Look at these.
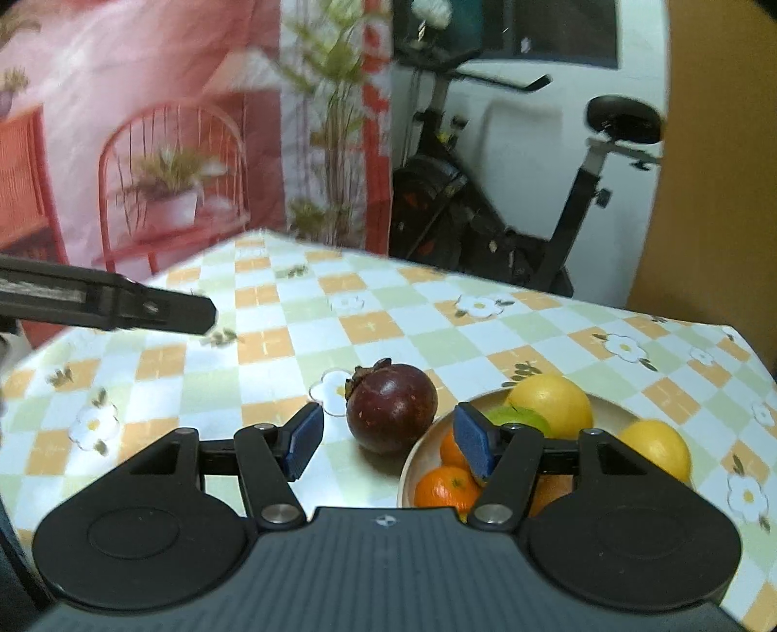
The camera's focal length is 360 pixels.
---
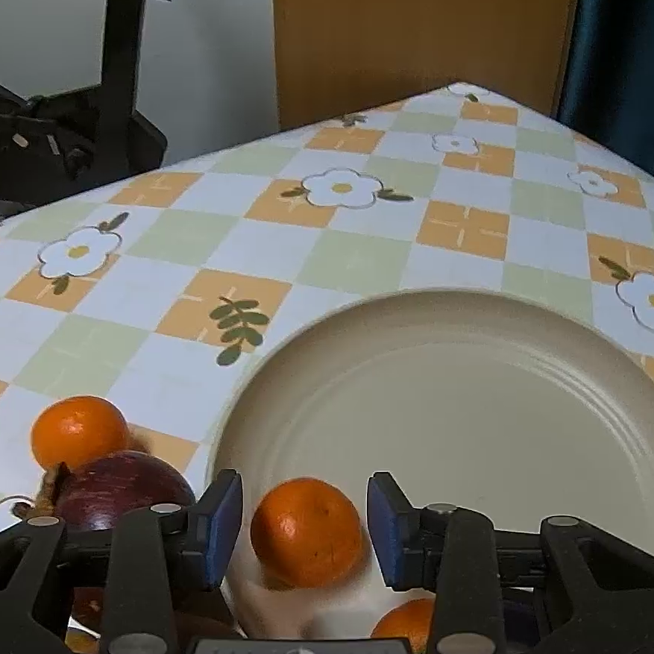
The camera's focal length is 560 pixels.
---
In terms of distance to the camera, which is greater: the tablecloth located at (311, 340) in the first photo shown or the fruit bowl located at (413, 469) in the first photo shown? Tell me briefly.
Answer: The tablecloth.
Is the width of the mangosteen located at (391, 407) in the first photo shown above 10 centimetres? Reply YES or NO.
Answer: NO.
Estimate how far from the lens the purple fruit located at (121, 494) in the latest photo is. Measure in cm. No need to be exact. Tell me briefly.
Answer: Around 15 centimetres.
